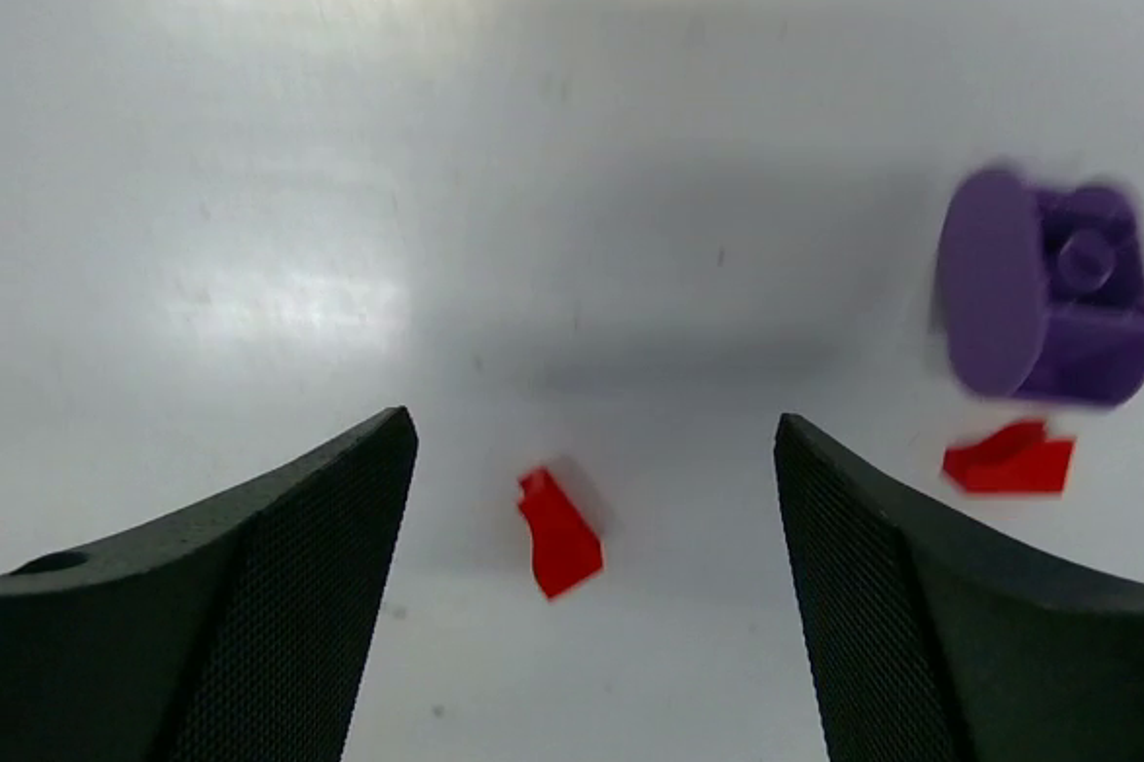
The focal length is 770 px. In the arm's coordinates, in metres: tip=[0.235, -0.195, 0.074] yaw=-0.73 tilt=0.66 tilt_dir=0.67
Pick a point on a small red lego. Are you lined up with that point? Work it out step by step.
Small red lego: pixel (566, 542)
Spot straight below the gripper: (570, 343)
Gap right in the image ≈ -0.003 m
Gap up in the image ≈ -0.055 m
Image right, in the arm's axes = (cos(yaw), sin(yaw)) = (cos(-0.73), sin(-0.73)) = (0.745, -0.667)
Image up, in the arm's axes = (-sin(yaw), cos(yaw)) = (0.667, 0.745)
Move = gap right × image right + gap up × image up = -0.003 × (0.745, -0.667) + (-0.055) × (0.667, 0.745) = (-0.039, -0.039) m
Target = tip + move = (0.235, -0.195) + (-0.039, -0.039) = (0.196, -0.234) m
Distance to move = √((-0.039)² + (-0.039)²) = 0.055 m
Lined up (within 0.02 m)? 0.055 ≥ 0.02, so no
